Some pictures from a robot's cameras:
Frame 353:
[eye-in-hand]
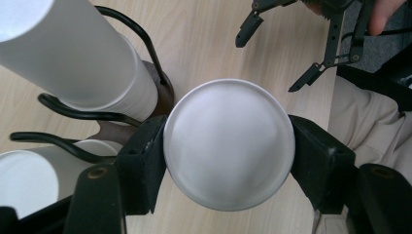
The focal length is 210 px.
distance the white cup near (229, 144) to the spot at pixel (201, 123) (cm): 1.4
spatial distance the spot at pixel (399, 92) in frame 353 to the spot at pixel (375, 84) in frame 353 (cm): 5.8
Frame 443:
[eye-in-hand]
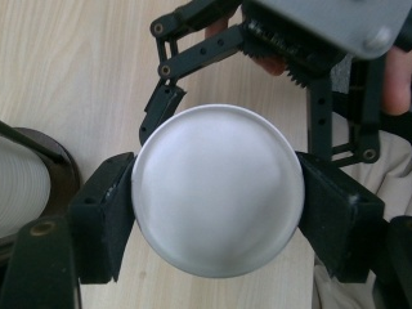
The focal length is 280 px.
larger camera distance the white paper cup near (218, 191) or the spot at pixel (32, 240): white paper cup near (218, 191)
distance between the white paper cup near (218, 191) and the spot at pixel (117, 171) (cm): 3.2
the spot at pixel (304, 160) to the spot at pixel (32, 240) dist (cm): 8.1
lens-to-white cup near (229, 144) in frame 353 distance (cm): 8.6
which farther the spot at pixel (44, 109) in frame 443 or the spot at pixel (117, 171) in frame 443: spot at pixel (44, 109) in frame 443
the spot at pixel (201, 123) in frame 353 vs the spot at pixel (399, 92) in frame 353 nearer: spot at pixel (201, 123) in frame 353
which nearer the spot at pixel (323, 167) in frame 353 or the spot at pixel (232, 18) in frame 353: spot at pixel (323, 167) in frame 353
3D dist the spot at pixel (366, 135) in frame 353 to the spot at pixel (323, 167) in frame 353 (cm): 38.8
